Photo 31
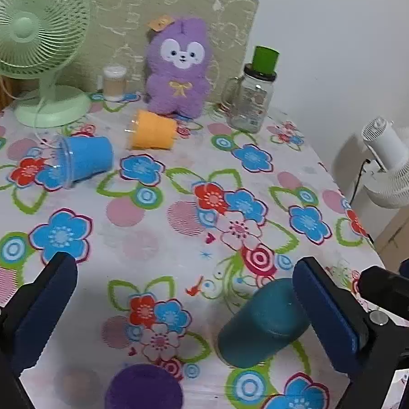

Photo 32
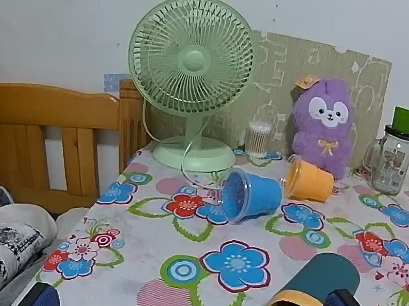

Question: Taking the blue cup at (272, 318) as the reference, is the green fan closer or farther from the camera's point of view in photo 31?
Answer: farther

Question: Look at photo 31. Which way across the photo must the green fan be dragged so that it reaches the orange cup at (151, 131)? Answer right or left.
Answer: right

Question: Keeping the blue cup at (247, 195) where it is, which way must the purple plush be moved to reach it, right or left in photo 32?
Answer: left

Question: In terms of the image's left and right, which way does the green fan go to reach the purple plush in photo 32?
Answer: right

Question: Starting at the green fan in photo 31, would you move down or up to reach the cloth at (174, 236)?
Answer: down

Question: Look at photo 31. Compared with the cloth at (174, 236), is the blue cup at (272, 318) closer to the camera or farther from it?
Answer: closer

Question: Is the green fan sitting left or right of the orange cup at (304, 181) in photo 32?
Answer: left

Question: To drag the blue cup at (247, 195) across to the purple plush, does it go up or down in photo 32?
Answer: up

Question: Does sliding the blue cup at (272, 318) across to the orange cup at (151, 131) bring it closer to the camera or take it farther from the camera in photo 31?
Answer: farther

